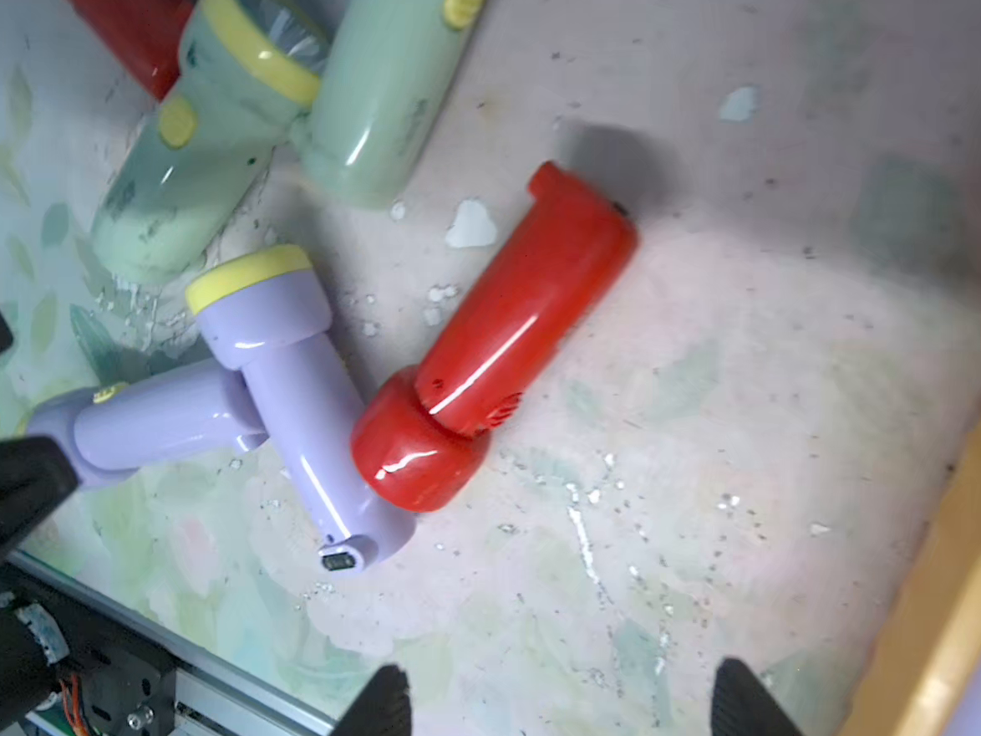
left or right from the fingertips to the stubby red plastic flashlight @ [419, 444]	Left.
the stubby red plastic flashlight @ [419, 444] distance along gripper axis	9.8 centimeters.
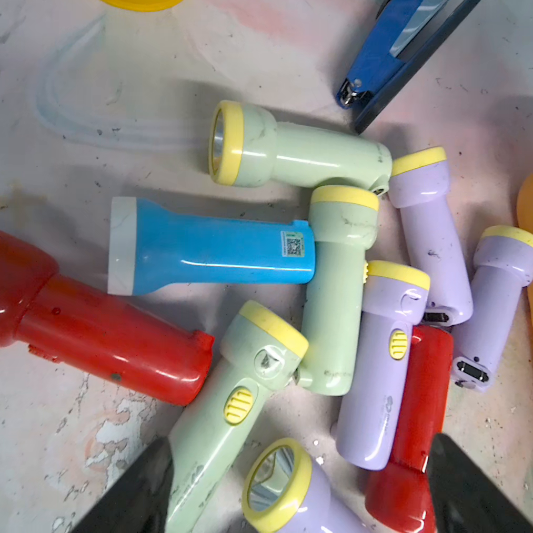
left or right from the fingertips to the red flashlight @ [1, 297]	Left.
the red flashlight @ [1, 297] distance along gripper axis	6.5 centimeters.
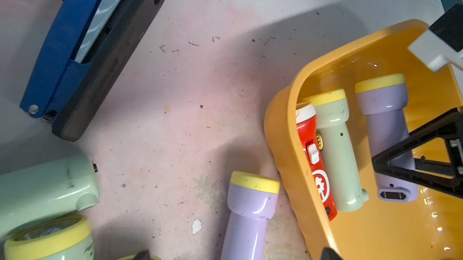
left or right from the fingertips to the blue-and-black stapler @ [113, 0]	Left.
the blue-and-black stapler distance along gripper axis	14.5 centimeters.
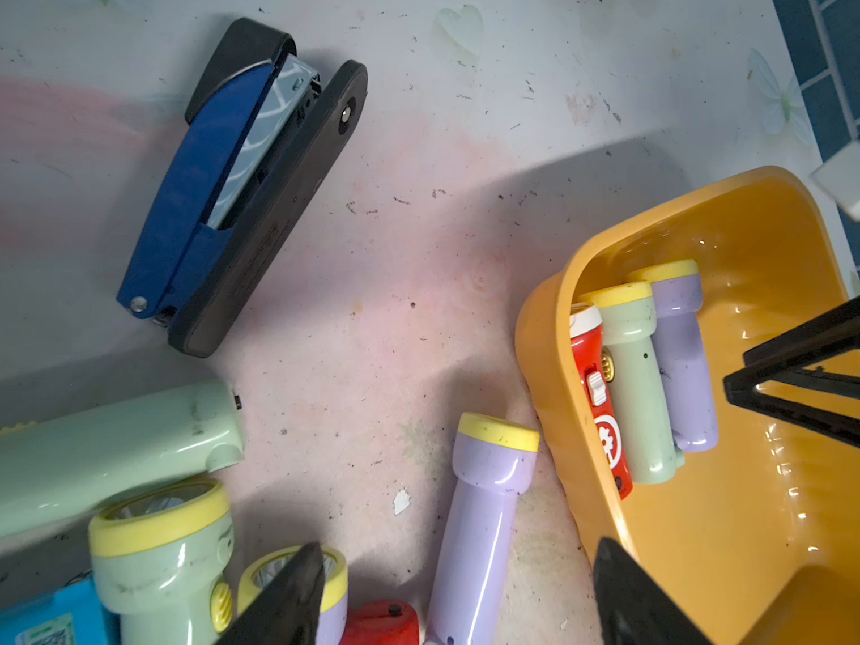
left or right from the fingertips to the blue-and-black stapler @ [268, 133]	Left.
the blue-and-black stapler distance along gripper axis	14.1 centimeters.
